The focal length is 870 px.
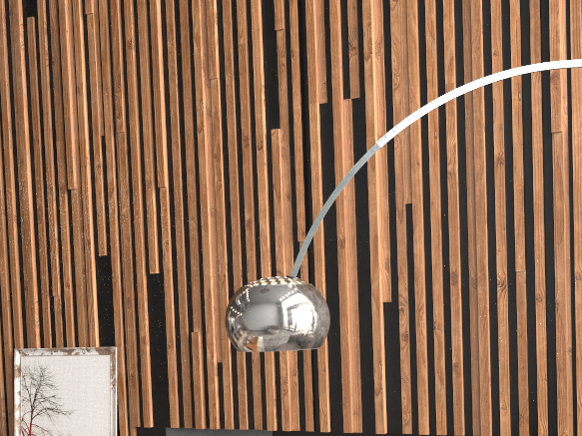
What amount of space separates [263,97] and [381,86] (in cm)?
62

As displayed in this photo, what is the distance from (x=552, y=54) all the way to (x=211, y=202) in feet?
5.91

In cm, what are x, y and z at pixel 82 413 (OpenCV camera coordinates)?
(-118, 109, 481)

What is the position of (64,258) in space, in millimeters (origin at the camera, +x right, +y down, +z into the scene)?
(-1288, 235, 4999)

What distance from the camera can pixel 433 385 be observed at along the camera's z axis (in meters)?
4.04

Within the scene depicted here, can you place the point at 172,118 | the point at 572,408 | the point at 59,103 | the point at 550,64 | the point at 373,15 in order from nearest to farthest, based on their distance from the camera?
the point at 550,64
the point at 572,408
the point at 373,15
the point at 172,118
the point at 59,103

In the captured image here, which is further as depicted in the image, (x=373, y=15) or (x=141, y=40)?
(x=141, y=40)

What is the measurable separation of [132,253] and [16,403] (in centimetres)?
116

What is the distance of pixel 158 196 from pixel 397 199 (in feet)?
4.44

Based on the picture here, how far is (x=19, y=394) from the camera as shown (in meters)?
5.02

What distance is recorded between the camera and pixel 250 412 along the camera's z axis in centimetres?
444

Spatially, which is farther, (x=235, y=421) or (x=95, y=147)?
(x=95, y=147)

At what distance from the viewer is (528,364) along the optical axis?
3.87 meters

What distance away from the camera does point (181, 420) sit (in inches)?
182

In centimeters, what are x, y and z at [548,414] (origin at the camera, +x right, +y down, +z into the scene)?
(115, 87, 381)

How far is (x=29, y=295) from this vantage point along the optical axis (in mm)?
5074

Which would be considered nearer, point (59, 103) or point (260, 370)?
point (260, 370)

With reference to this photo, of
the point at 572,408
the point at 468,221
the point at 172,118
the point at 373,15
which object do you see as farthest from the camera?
the point at 172,118

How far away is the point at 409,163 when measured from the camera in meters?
4.18

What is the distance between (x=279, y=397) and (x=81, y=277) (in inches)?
54.2

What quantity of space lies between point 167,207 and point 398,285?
136 centimetres

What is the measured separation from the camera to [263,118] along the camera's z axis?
4.51m

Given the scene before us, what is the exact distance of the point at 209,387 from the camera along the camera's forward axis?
4519 mm
